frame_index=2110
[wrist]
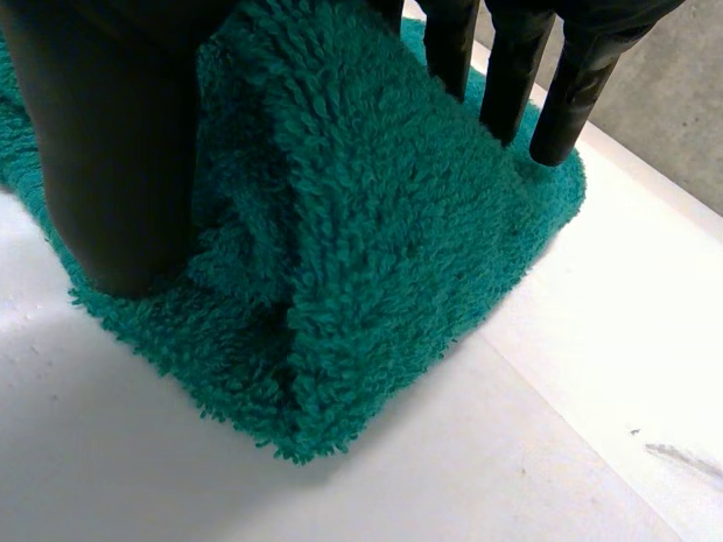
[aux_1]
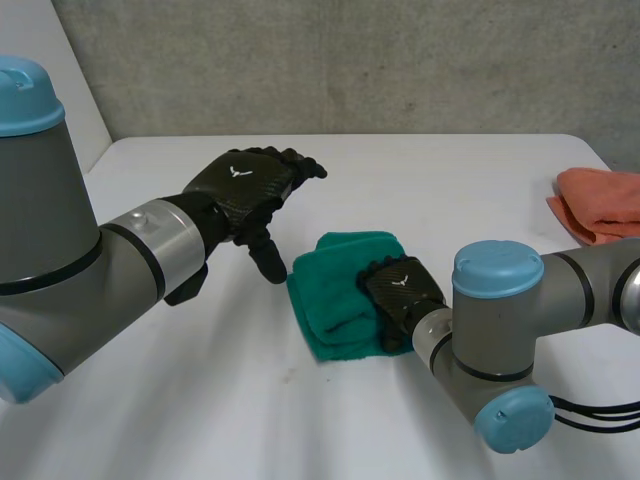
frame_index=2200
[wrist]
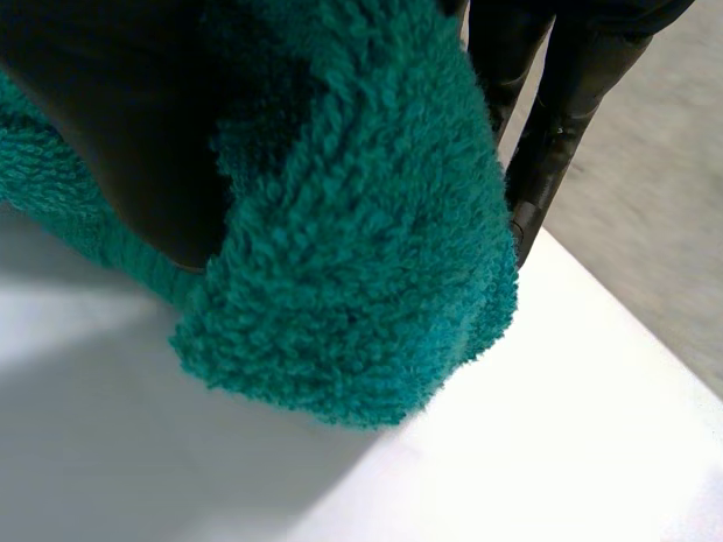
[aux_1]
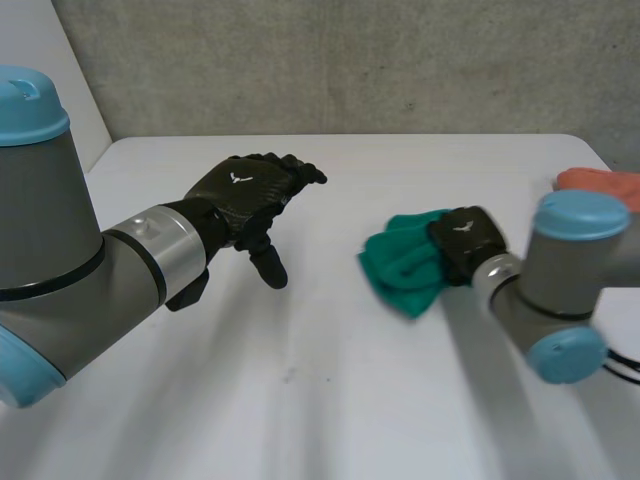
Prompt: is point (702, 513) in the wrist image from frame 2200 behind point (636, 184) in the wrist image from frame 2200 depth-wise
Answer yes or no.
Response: no

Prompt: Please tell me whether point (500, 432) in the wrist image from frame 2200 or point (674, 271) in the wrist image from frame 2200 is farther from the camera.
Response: Probably point (674, 271) in the wrist image from frame 2200.

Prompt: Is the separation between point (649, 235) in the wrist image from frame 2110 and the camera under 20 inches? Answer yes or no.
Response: yes

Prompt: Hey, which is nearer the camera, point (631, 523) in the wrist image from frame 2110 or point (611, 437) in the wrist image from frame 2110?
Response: It looks like point (631, 523) in the wrist image from frame 2110 is nearer.

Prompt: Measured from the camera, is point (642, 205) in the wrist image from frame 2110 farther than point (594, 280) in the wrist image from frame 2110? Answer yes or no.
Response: yes

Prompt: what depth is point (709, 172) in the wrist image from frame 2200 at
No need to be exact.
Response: Roughly 19 inches from the viewpoint.

